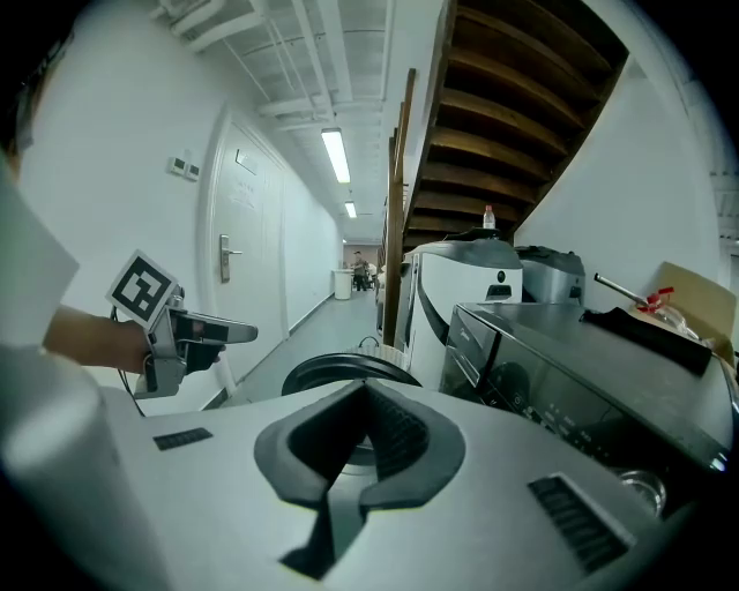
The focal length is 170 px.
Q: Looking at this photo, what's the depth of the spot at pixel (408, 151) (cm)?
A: I'd estimate 147.3 cm.
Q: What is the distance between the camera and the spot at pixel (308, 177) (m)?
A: 2.430 m, roughly.
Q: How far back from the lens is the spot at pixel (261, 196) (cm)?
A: Approximately 137.7 cm.
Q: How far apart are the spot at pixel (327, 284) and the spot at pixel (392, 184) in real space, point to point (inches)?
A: Best guess: 109.7 in.
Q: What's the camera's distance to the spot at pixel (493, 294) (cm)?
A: The camera is 66.5 cm from the spot at pixel (493, 294).
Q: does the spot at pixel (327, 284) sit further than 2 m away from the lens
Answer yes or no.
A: yes
